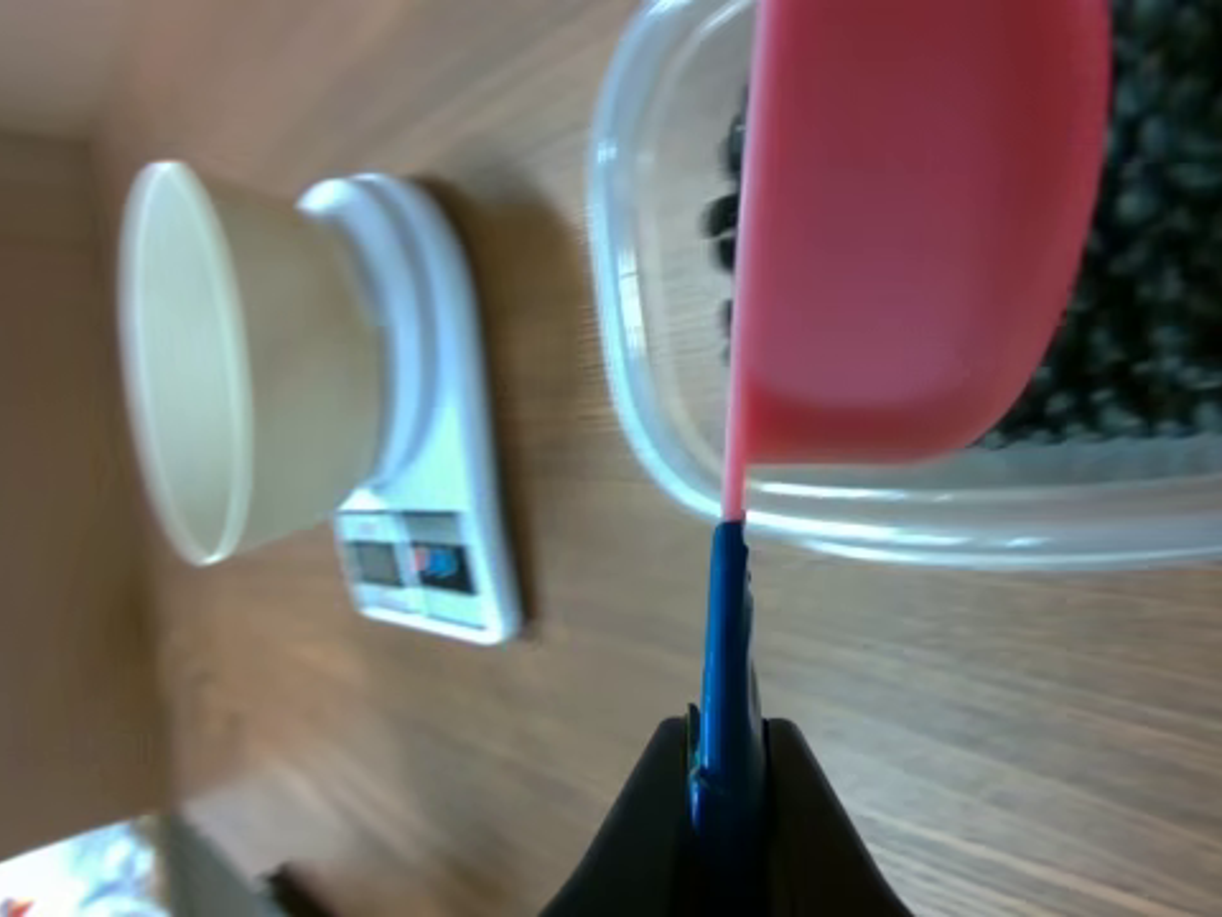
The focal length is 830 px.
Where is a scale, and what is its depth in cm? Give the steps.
Location: (426, 556)
Edge pixels: (370, 173), (436, 632)
Apparent span = √((436 - 370)² + (632 - 173)²) = 464 px
Real span ≈ 21.5 cm
Distance from the camera = focal length × real span / apparent span = 830 × 21.5 / 464 = 38.5 cm
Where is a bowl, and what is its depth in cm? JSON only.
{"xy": [1151, 500], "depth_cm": 11.9}
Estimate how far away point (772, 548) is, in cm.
26.4
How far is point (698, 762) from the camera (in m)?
0.075
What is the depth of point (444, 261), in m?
0.351
